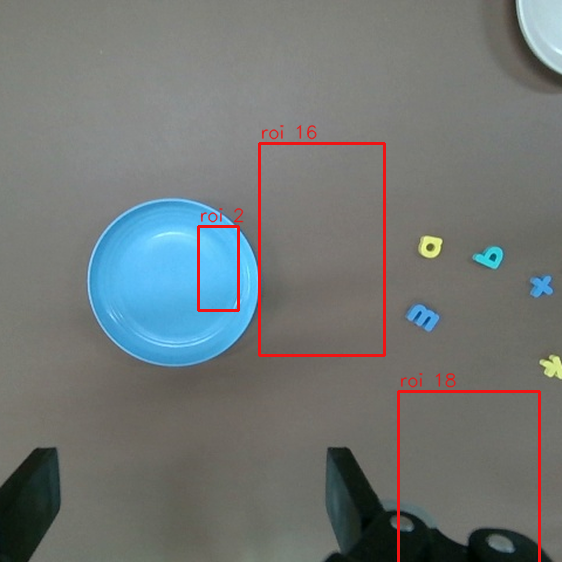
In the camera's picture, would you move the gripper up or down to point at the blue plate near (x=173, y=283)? up
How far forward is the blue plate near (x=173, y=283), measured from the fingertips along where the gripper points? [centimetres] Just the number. 38.3
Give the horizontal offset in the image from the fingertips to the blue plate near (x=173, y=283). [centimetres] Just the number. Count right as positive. -4.9
